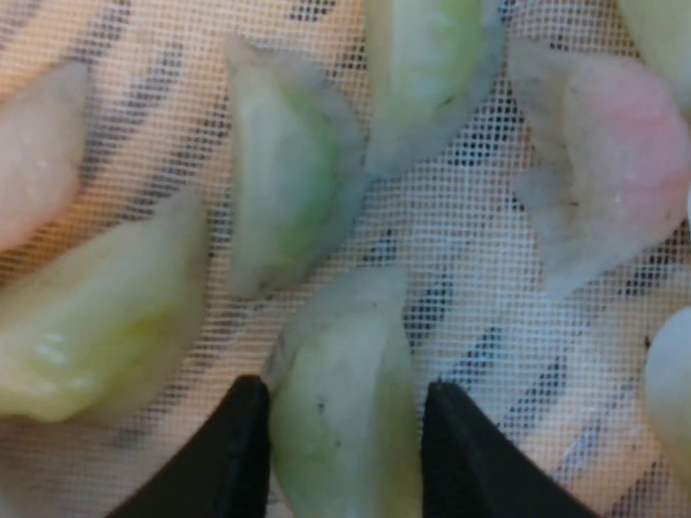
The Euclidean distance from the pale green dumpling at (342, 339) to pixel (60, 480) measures 6 centimeters.
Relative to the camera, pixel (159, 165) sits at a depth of 12 centimeters.
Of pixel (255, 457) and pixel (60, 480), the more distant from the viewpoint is pixel (60, 480).
